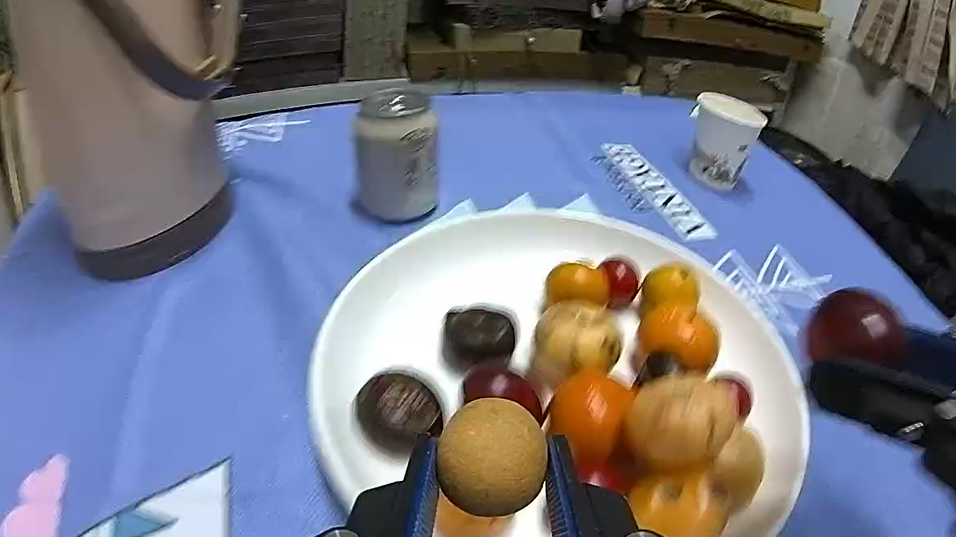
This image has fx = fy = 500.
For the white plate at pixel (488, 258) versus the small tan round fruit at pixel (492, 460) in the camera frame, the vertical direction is up.
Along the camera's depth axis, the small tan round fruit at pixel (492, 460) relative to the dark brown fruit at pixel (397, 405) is closer.
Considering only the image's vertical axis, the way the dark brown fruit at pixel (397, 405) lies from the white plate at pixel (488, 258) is down.
